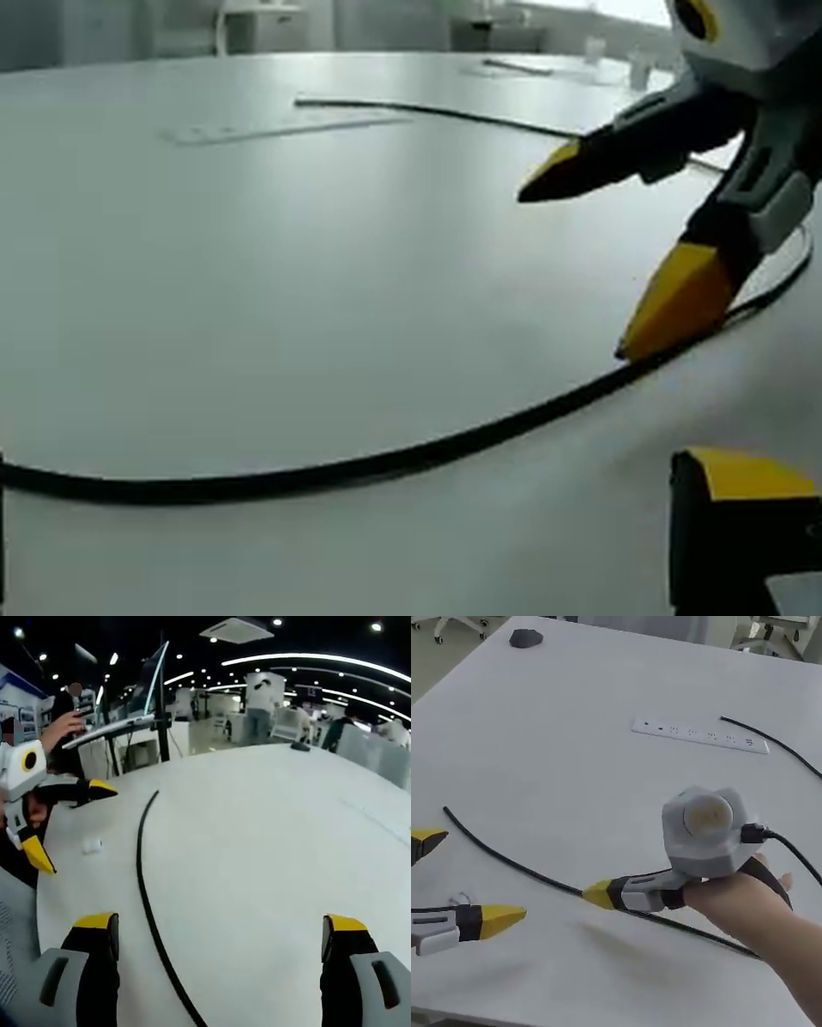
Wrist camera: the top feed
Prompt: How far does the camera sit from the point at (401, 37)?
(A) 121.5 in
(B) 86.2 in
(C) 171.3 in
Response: B

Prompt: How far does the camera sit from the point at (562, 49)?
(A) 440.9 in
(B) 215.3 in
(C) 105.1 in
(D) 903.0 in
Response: C

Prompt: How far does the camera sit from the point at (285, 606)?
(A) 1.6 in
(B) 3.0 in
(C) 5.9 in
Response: C

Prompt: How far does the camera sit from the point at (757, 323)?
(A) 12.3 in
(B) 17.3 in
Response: A

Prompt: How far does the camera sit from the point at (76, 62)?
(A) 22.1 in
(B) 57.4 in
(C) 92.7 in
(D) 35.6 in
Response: D

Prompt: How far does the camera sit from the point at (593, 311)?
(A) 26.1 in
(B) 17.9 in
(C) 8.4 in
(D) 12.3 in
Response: D

